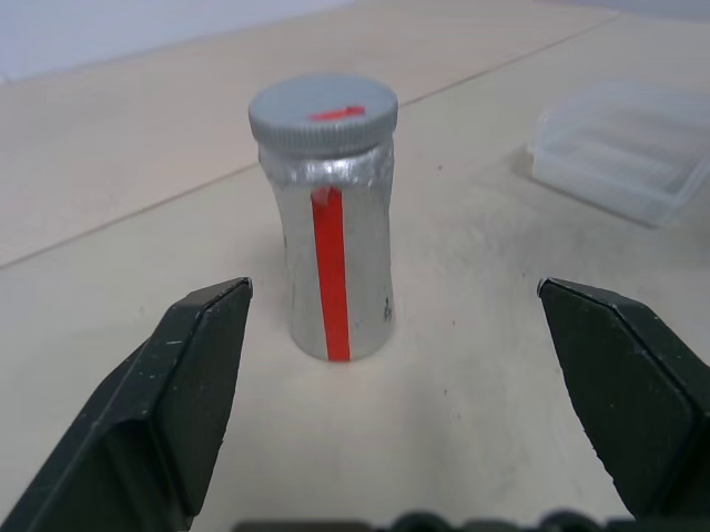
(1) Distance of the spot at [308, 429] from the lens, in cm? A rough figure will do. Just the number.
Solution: 17
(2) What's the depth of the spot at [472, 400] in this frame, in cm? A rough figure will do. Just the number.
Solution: 17
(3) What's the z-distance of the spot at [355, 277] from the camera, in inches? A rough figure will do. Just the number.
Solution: 7
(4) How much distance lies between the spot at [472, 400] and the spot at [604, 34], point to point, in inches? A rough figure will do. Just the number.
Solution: 24
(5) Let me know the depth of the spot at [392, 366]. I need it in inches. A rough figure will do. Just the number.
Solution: 7
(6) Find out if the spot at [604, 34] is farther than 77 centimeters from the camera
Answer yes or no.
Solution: No.
